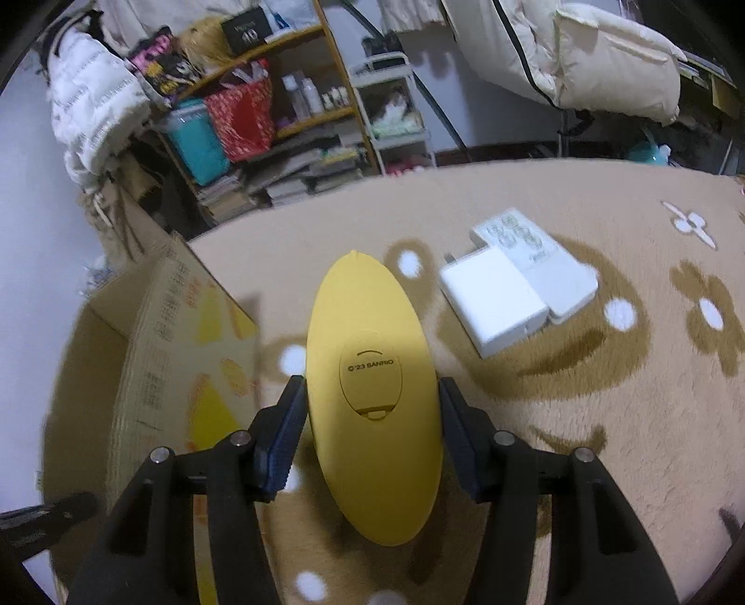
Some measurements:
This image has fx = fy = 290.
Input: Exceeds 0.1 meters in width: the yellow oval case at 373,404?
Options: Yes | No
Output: No
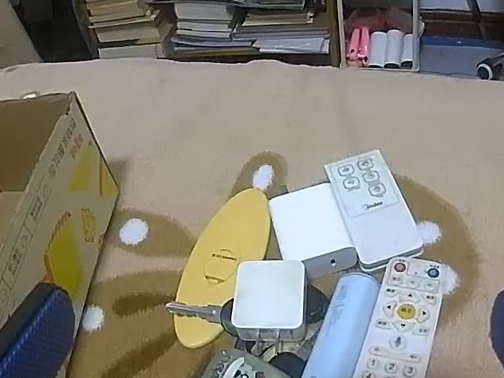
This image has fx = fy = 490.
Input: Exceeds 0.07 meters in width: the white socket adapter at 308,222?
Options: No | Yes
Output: No
